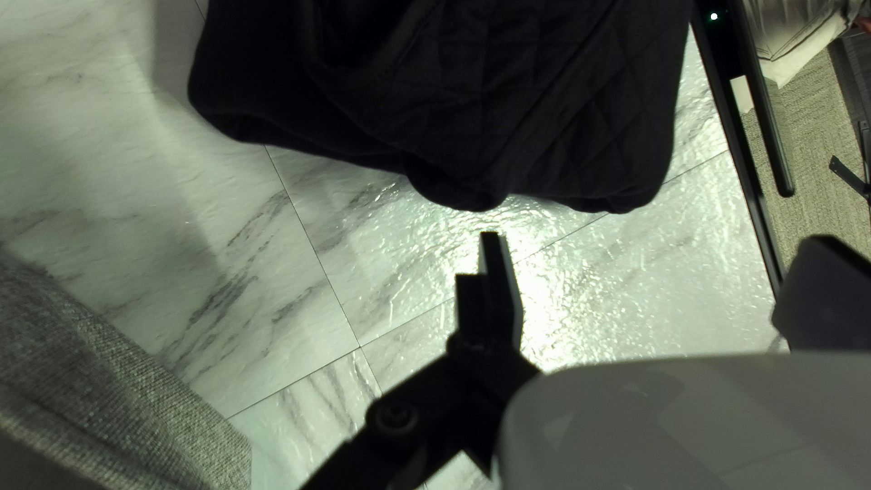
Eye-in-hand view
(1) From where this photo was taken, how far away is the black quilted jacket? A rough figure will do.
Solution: 7 in
